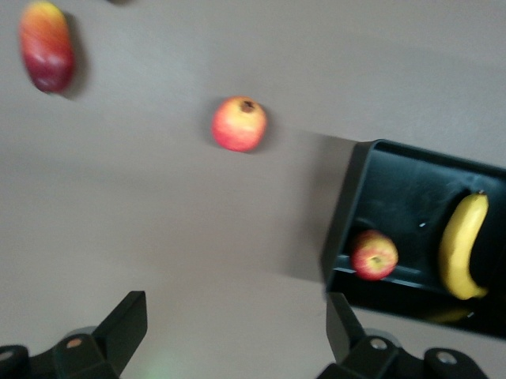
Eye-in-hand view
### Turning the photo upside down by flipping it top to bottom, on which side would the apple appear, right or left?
right

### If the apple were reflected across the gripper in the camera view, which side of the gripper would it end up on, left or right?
left

